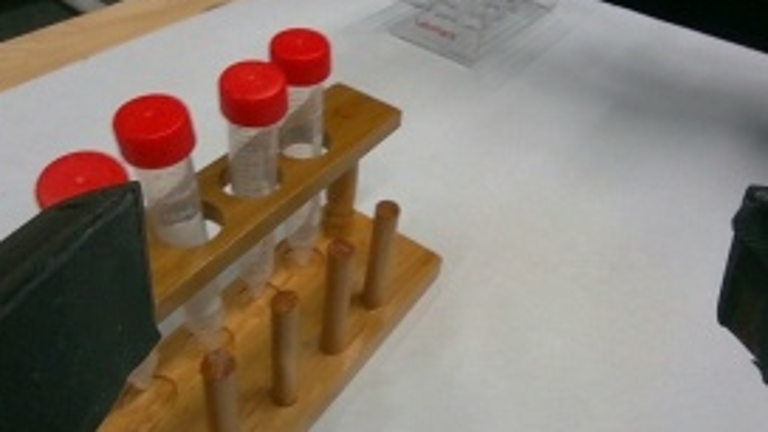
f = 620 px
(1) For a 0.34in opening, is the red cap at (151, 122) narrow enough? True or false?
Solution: false
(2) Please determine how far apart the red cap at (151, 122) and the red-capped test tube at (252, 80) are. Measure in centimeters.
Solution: 3.3cm
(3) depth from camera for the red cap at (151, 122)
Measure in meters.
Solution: 0.165m
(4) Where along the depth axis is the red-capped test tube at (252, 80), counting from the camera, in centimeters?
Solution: 18.4cm
